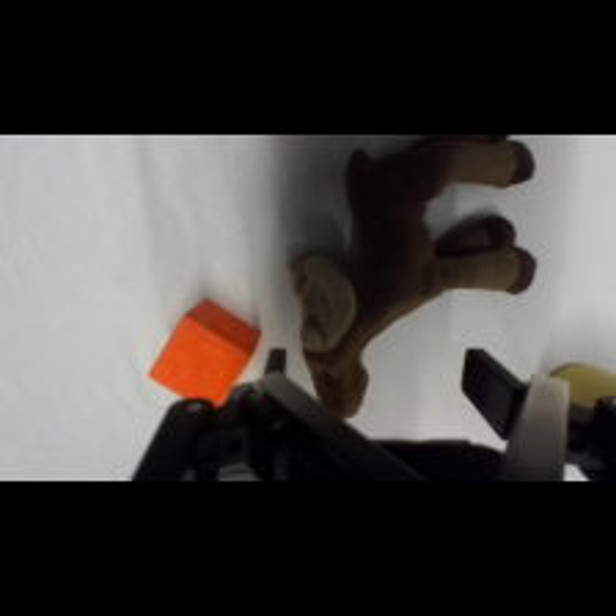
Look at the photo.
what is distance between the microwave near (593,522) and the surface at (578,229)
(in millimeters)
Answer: I can't see the microwave here.
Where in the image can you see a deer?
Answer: (405,254)
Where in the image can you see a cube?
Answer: (204,353)
